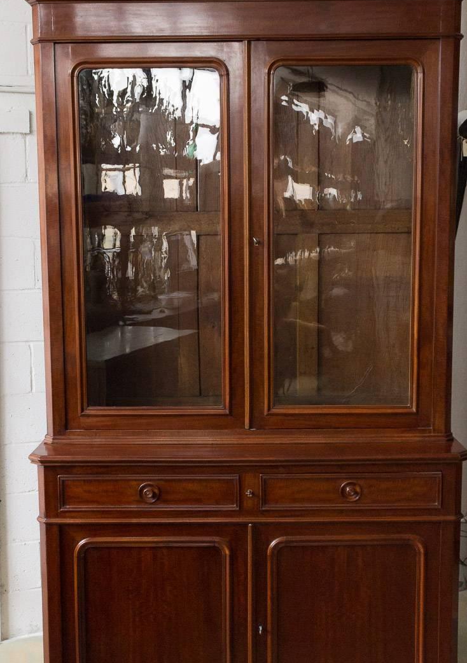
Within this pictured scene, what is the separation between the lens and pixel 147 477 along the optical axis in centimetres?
213

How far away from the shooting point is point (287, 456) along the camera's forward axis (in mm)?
2104

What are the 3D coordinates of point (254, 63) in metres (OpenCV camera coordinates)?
(0.05, -0.69, 2.08)

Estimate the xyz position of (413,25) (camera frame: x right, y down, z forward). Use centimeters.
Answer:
(46, -78, 205)

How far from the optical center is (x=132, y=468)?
213cm

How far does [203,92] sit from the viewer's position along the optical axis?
6.98ft

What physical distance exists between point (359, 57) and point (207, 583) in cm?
146

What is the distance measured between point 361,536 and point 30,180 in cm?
172

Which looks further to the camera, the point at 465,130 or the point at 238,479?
the point at 465,130

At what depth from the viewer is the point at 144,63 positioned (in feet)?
6.88

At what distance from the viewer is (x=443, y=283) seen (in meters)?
2.11

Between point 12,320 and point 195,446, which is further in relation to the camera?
point 12,320

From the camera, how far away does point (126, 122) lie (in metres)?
2.17

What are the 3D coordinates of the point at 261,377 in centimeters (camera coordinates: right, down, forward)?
(8, 13, 216)

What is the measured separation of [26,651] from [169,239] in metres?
1.70

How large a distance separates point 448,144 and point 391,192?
0.19 m

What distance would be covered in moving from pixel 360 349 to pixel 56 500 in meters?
0.93

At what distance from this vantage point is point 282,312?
218 centimetres

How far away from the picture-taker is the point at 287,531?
7.04 feet

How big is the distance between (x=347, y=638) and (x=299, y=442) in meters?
0.56
